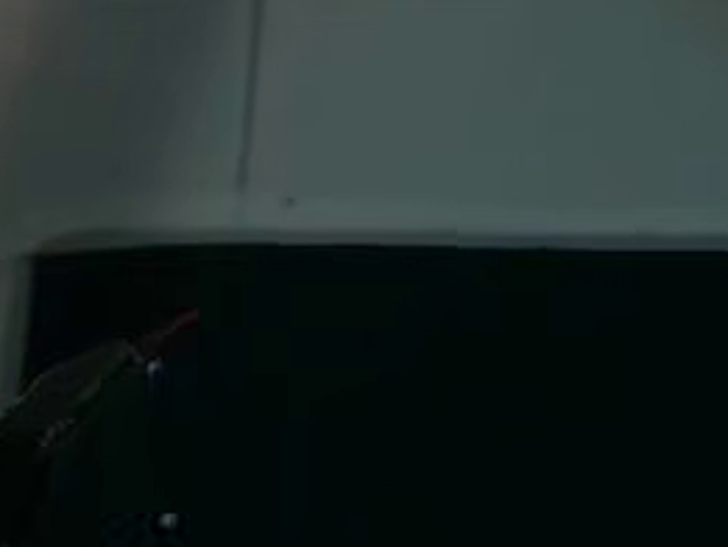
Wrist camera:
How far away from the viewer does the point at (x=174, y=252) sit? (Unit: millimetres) 778 millimeters
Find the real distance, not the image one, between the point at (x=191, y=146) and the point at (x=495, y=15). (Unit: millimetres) 240 millimeters
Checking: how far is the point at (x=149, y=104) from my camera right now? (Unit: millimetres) 813 millimeters
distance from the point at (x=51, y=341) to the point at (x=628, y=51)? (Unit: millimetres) 452 millimeters
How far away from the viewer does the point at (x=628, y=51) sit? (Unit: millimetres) 813 millimeters
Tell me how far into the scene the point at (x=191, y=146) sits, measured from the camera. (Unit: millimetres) 802 millimeters
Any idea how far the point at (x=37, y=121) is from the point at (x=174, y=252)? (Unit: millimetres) 147 millimeters
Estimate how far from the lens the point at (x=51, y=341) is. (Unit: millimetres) 770 millimeters
